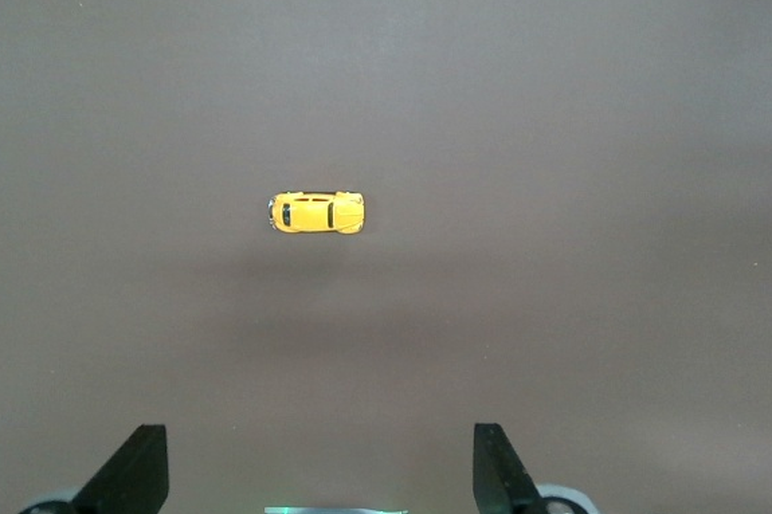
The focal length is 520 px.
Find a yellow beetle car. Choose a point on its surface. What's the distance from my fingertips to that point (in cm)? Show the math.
Where the fingertips would meet: pixel (321, 432), depth ~ 16.4 cm
Yellow beetle car: pixel (298, 212), depth ~ 58.4 cm
Ahead = object depth - fingertip depth = 58.4 - 16.4 = 42.0 cm
Right of the fingertips ~ -5.2 cm
Down from the fingertips ~ -8.8 cm
Total distance = sqrt(ahead**2 + right**2 + down**2) = sqrt(42.0**2 + (-5.2)**2 + (-8.8)**2) = 43.2 cm
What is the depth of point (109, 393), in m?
0.669
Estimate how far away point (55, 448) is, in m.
0.687
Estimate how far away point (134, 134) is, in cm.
60.0
